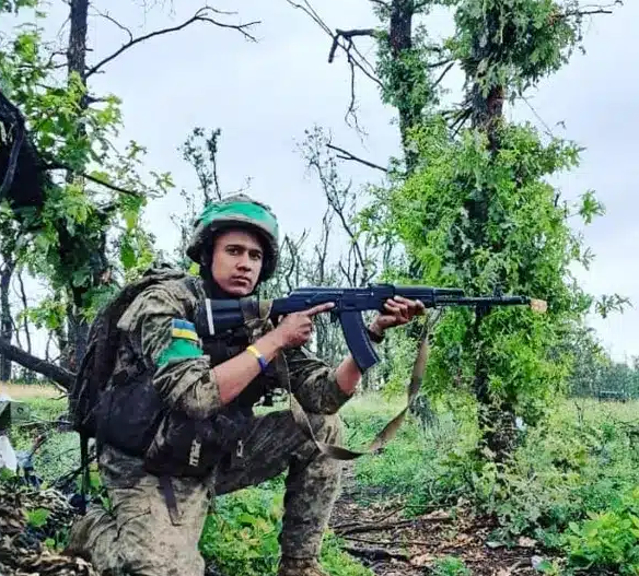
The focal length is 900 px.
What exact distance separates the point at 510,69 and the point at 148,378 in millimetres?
5021

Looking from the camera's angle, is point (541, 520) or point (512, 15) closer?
point (541, 520)

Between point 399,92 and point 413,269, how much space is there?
5207 millimetres

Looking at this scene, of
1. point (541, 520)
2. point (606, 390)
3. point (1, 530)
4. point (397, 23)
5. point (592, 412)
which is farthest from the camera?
point (606, 390)

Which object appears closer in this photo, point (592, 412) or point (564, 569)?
point (564, 569)

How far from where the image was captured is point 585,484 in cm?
708

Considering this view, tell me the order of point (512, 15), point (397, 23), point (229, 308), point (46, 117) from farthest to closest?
point (397, 23)
point (512, 15)
point (46, 117)
point (229, 308)

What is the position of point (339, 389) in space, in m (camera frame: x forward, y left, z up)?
(4.70, -0.11, -0.53)

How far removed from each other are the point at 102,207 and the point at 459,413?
355 cm

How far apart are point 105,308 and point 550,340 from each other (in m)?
4.33

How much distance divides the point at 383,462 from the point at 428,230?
3.57 metres

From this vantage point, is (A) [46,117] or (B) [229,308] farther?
(A) [46,117]

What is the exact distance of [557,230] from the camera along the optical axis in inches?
301

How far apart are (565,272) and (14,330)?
459cm

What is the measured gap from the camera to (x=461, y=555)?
6.29 meters

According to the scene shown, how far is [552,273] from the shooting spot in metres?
7.62

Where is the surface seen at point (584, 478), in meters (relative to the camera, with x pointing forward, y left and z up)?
(7.27, -2.17, -1.56)

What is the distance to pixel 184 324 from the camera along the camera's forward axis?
13.6 ft

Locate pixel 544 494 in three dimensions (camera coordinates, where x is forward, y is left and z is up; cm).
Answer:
(677, -171, -157)

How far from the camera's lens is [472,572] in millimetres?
5823

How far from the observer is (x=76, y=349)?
6.77 m

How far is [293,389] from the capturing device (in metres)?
4.90

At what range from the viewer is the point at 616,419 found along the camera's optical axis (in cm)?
1139
